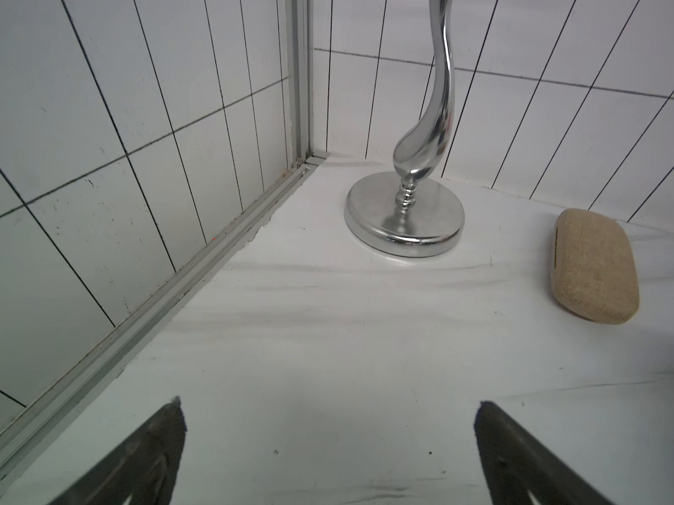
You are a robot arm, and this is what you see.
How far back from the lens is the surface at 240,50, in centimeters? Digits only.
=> 34
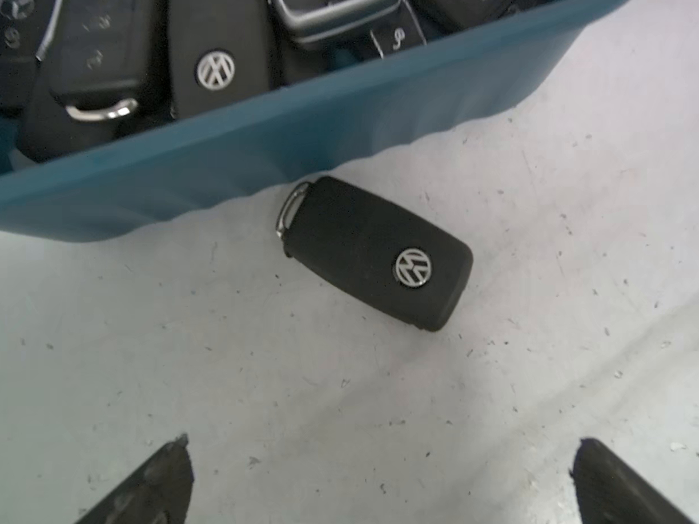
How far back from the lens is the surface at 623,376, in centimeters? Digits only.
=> 13
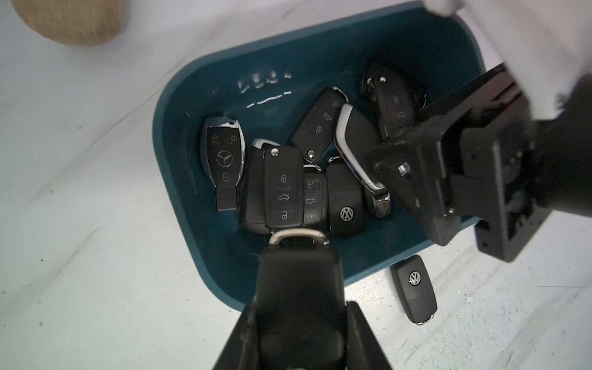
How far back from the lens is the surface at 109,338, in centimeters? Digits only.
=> 19
